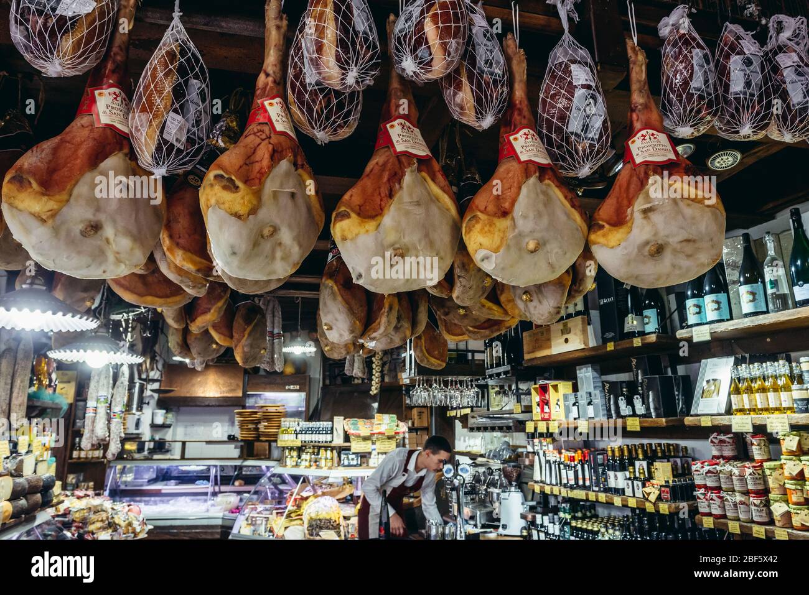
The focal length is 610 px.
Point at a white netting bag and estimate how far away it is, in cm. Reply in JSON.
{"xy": [685, 77], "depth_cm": 141.4}
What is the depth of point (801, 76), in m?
1.503
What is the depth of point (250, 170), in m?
1.125
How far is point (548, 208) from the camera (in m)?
1.228
